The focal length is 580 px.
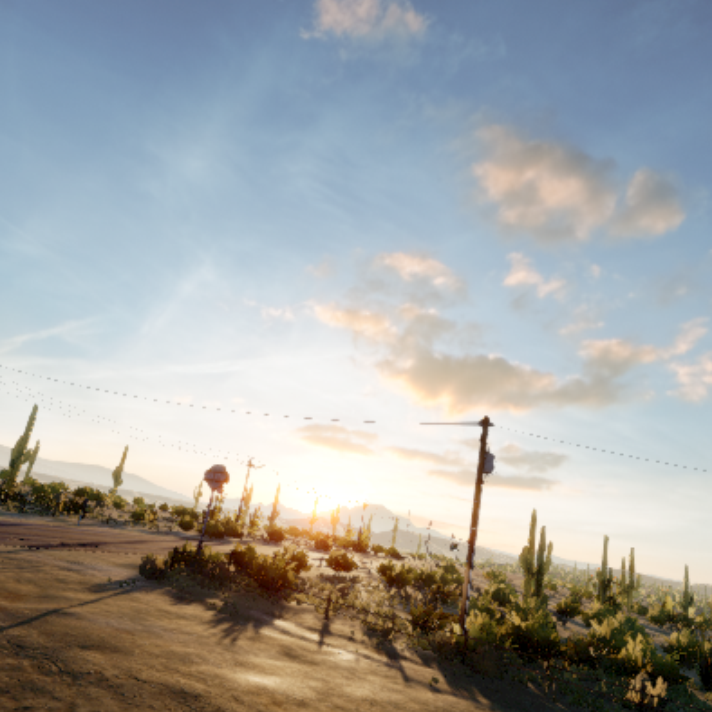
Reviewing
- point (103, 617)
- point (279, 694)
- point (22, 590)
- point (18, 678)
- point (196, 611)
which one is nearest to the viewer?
point (18, 678)

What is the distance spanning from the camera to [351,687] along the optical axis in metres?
12.6

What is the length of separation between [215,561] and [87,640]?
14.7m

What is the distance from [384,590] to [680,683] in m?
17.3

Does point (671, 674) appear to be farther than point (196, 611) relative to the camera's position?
Yes

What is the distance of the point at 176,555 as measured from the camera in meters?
24.8

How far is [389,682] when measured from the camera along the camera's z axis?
1394 cm

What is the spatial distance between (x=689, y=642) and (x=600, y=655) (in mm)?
13560

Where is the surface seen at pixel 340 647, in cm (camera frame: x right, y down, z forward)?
(-54, 859, 1652)

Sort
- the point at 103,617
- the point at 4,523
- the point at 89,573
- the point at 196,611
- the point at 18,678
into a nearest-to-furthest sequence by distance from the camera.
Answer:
the point at 18,678 < the point at 103,617 < the point at 196,611 < the point at 89,573 < the point at 4,523

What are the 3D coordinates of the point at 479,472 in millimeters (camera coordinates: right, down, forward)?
(4376, 4434, 21547)

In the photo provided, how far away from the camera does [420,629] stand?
74.2 feet

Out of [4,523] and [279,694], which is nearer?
[279,694]

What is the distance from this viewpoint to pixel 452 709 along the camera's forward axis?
12.8 m

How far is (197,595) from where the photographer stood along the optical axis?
19.5 metres

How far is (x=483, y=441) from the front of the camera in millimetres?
21916

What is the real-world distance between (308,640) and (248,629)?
6.21 ft

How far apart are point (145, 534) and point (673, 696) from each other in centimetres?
3286

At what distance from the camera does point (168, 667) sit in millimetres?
10488

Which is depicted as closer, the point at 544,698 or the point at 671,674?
the point at 544,698

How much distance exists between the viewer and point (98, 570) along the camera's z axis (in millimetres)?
19651

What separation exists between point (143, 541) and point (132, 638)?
76.6ft

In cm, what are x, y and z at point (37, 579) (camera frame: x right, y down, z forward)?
(-924, 654, 1563)
